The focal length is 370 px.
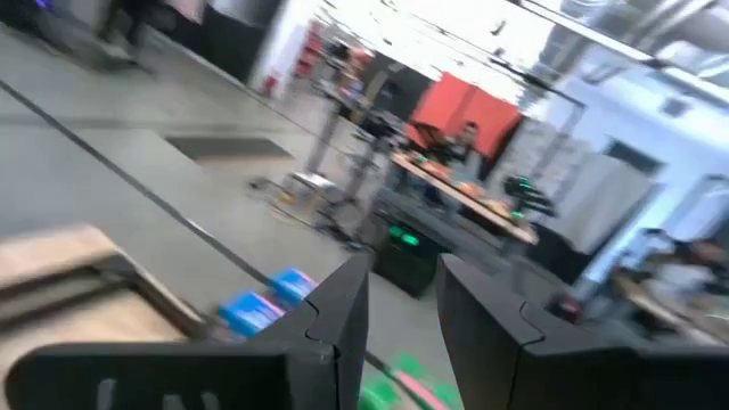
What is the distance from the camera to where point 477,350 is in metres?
0.073

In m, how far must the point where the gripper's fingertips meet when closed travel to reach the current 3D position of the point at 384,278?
2.879

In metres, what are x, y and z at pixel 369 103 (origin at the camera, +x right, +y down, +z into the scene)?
(0.001, -0.923, 3.207)

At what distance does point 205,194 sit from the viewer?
107.88 inches

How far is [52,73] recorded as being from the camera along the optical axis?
323.7cm

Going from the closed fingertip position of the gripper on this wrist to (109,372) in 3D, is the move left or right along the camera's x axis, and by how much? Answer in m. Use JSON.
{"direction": "left", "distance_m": 0.034}

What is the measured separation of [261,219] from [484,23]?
3.422m

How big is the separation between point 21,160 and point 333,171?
278.5 centimetres

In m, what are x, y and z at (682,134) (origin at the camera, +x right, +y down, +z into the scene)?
(3.117, -0.734, 3.608)

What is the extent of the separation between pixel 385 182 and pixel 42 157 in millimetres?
2318

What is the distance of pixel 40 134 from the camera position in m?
2.385

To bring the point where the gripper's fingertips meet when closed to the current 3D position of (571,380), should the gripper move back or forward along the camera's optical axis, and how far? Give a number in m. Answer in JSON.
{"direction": "back", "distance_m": 0.064}

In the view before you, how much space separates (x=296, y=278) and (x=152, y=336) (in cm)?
32.1

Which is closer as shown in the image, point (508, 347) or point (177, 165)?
point (508, 347)

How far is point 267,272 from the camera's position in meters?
2.275

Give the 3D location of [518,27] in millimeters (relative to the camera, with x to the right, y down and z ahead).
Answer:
(1671, -2025, 4075)

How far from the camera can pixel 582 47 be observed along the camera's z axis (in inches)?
151.79

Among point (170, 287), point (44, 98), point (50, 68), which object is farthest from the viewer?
point (50, 68)

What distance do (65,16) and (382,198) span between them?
4.078m

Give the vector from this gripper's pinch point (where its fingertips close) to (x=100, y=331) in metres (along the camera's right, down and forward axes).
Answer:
(-0.405, 0.163, 0.423)

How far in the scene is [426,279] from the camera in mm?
2858

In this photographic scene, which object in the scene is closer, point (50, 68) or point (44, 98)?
point (44, 98)

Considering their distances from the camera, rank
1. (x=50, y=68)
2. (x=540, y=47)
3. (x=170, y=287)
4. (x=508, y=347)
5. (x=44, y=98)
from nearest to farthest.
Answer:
1. (x=508, y=347)
2. (x=170, y=287)
3. (x=44, y=98)
4. (x=50, y=68)
5. (x=540, y=47)

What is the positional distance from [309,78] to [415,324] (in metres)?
4.929

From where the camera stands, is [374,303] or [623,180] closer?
[374,303]

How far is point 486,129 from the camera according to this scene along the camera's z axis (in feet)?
11.071

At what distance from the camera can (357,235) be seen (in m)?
3.223
